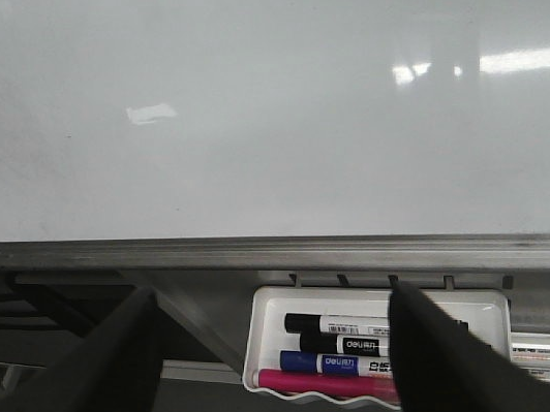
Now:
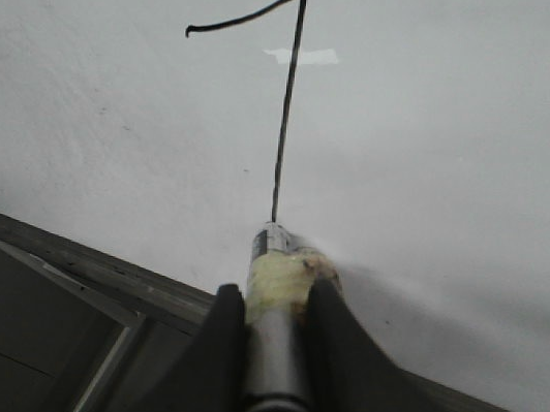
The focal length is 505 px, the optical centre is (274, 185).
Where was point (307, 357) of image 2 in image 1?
on the gripper
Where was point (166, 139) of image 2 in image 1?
[6, 131]
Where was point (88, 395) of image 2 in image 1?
out of view
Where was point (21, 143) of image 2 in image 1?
out of view
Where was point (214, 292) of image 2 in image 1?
[63, 238]
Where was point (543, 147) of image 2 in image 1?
[224, 79]
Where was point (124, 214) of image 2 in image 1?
out of view
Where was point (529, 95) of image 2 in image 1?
[211, 53]
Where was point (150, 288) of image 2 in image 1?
[10, 255]
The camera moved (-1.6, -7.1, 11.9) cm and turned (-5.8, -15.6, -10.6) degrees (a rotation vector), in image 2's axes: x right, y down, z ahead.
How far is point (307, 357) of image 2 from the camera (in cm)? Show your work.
Same point in image 1: it moves with the camera, so can't triangulate
Depth ≈ 9.2 cm
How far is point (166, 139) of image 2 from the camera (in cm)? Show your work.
Same point in image 1: (6, 131)
Lens distortion: small
Without the rotation = (6, 131) rotated by (5.8, 15.6, 10.6) degrees = (177, 53)
Disparity in y = 53 - 139 = -86 px
Pixels from centre = 53 - 185 = -132 px
Depth = (focal length * move down - pixels from centre * move ahead) / disparity = (505 * (-7.1) - (-132) * 11.9) / (-86) = (-3585.5 - (-1570.8)) / (-86) = -2014.7 / (-86) = 23.4 cm
